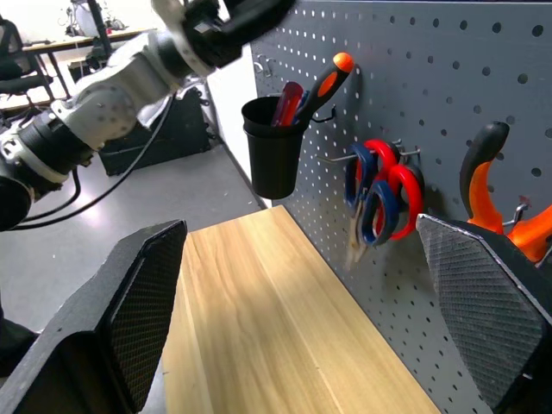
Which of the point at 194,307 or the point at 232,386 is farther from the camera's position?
the point at 194,307

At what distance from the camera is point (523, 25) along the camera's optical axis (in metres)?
0.182

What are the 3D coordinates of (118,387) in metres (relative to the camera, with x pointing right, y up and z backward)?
(-0.029, -0.034, -0.063)

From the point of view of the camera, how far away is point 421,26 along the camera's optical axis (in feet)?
0.804

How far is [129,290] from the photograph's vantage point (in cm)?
6.5

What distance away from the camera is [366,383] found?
39.7 centimetres

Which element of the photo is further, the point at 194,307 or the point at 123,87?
the point at 194,307

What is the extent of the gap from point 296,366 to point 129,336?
1.337 feet

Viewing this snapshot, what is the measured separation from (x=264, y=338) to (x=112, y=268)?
1.423ft

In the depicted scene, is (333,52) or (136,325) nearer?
(136,325)

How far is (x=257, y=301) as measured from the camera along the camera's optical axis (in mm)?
525

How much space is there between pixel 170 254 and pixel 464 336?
7.6 centimetres

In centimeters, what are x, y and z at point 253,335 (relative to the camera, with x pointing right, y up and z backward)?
(-2.6, -18.0, -47.5)

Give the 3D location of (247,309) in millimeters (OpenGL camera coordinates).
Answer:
(-36, -155, -514)

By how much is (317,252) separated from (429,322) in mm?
278

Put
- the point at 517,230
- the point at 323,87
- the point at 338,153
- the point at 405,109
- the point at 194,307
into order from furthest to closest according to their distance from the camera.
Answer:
the point at 194,307 > the point at 338,153 > the point at 323,87 > the point at 405,109 > the point at 517,230

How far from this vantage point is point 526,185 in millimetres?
200

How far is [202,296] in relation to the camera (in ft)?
1.792

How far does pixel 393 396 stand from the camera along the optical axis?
0.381 meters

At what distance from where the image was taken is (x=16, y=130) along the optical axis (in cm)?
31.7

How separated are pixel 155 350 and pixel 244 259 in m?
0.538

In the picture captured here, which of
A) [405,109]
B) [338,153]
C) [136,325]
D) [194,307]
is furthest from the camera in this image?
[194,307]

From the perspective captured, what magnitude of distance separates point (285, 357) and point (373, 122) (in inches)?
12.22
